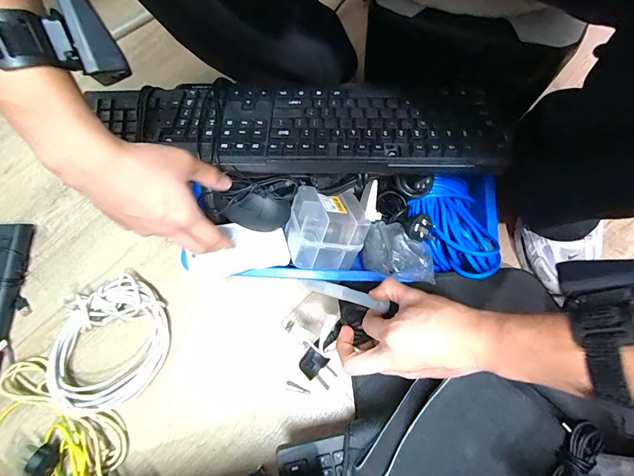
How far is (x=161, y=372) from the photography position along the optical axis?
50.1 cm

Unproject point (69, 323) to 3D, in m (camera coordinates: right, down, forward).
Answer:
(-0.368, 0.127, 0.508)

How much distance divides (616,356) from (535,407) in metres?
0.222

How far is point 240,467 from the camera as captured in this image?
467 millimetres

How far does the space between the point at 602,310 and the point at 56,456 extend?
0.646m

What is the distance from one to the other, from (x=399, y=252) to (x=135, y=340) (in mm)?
417

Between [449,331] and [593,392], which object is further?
[449,331]

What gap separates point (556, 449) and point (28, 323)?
758 millimetres

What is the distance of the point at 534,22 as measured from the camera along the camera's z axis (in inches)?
16.72

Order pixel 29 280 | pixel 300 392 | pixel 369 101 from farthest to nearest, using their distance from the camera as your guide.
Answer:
pixel 29 280
pixel 300 392
pixel 369 101

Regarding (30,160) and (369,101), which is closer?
(369,101)

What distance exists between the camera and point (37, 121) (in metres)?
0.259

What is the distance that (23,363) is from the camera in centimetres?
51.8

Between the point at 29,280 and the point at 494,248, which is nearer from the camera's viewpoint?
the point at 494,248

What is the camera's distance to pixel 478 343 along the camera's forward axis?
293 millimetres

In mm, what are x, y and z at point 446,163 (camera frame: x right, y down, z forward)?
(153, -88, 403)

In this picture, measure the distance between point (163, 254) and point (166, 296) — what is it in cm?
7.2

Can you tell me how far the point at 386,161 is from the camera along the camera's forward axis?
0.401 m

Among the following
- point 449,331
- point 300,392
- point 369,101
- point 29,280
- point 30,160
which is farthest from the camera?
point 30,160

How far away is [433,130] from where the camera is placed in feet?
1.359

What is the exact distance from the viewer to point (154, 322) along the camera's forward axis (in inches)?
20.27

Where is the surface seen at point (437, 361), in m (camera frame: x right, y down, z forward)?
(0.109, 0.111, 0.308)

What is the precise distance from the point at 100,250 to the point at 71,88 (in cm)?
38.2
